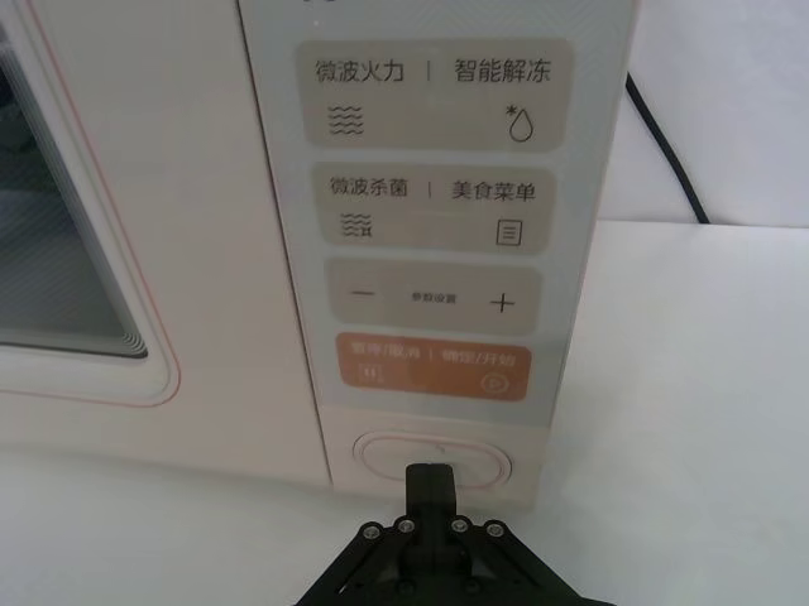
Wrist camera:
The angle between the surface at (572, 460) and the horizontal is 0°.
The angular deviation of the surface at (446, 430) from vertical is 1°.
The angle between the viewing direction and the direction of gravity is 54°.
